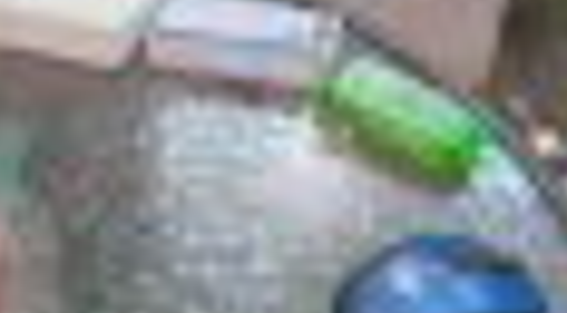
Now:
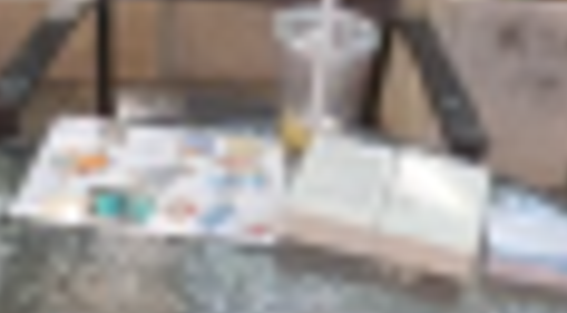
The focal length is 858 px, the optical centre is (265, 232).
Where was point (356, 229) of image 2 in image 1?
out of view
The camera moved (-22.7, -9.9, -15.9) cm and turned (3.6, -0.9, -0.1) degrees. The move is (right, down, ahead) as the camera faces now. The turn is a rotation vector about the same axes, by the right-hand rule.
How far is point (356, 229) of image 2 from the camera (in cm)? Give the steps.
Match in image 1: out of view, so can't triangulate
Depth by eye ~ 63.8 cm
